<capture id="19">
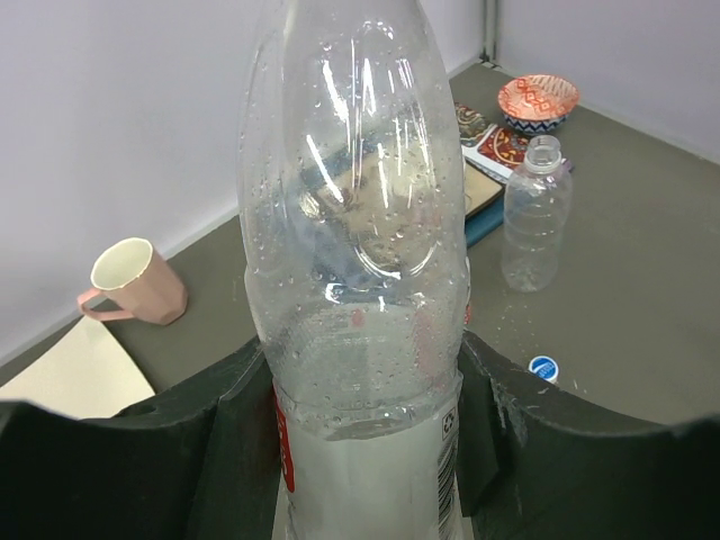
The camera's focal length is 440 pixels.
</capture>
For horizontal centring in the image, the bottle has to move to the left.
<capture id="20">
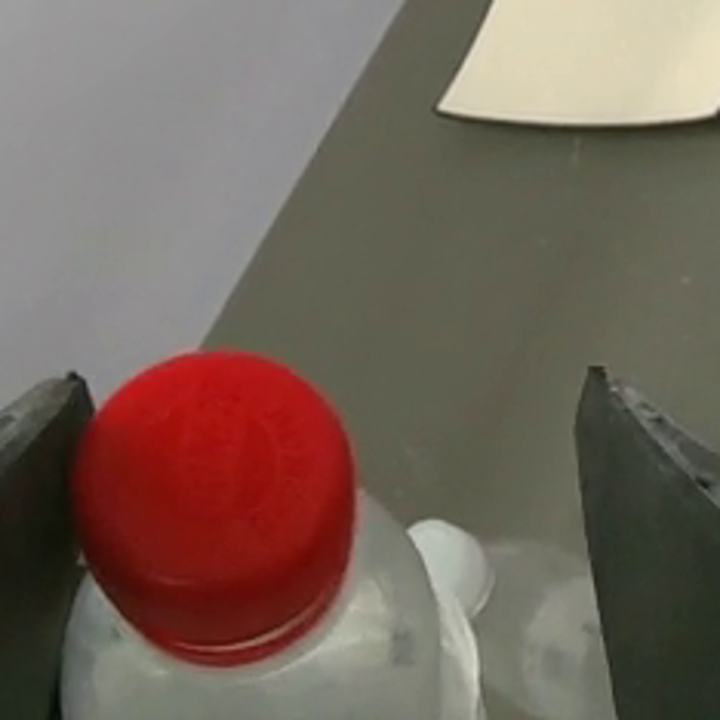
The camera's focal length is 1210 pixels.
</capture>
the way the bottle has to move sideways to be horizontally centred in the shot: left.
